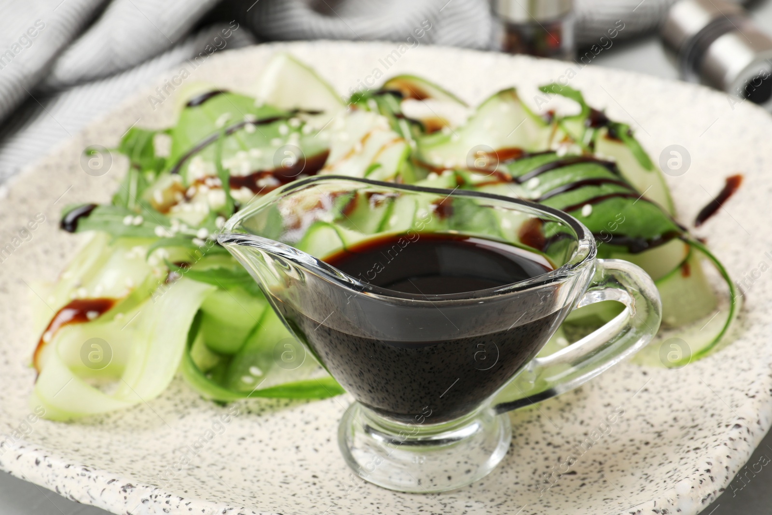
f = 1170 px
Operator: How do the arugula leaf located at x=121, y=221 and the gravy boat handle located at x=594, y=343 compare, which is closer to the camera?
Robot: the gravy boat handle
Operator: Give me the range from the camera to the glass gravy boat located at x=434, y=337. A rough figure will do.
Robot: approximately 300 mm
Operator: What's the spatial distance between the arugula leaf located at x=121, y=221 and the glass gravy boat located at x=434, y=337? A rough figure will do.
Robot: approximately 135 mm
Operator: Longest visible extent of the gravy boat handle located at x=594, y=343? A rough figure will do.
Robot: approximately 56 mm
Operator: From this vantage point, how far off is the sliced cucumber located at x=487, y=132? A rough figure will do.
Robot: approximately 418 mm
